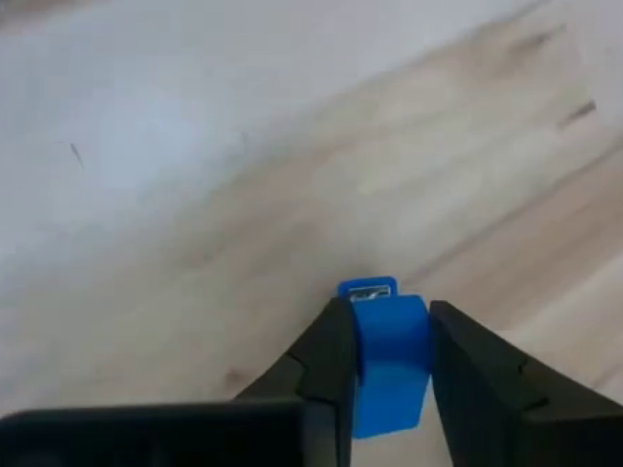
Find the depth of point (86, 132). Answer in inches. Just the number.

4.3

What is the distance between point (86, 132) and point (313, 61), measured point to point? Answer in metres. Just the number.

0.058

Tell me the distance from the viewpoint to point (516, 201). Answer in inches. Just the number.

5.2

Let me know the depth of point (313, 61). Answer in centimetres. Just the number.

12.0

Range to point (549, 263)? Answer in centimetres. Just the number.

13.6

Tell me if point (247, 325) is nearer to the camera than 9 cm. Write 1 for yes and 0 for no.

0

